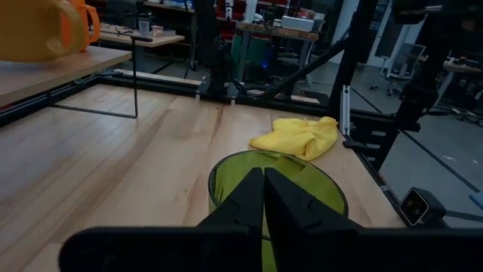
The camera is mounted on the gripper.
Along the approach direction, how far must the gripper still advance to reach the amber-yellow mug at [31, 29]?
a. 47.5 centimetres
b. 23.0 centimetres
b
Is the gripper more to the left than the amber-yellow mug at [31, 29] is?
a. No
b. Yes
a
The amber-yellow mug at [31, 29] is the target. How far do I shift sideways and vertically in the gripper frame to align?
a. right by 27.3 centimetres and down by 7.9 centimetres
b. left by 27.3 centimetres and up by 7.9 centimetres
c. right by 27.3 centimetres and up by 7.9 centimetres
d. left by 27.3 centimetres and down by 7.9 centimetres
b
